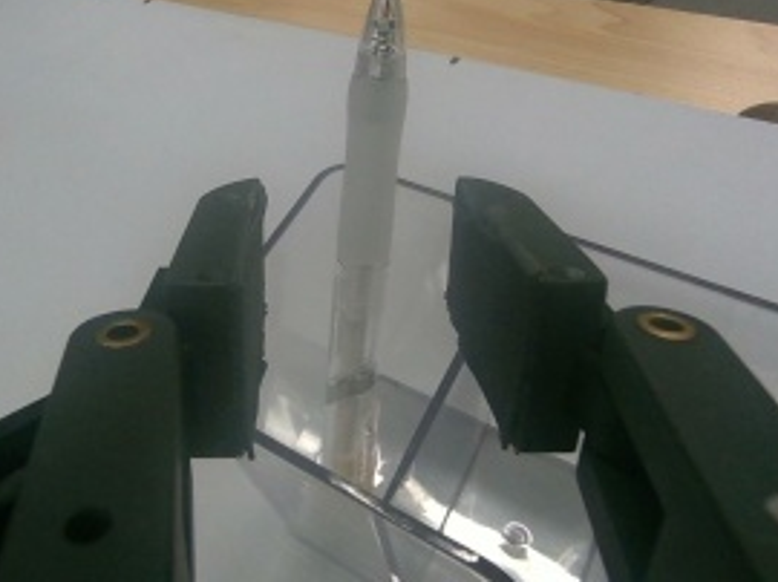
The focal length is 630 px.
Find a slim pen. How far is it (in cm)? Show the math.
Location: (373, 165)
Edges: (339, 234), (391, 238)
Apparent span = √((391 - 339)² + (238 - 234)²) = 52 px
Physical span ≈ 1.1 cm
Depth = focal length × physical span / apparent span = 630 × 1.1 / 52 = 13.3 cm
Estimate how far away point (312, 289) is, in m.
0.244
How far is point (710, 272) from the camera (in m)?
0.224
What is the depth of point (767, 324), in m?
0.208
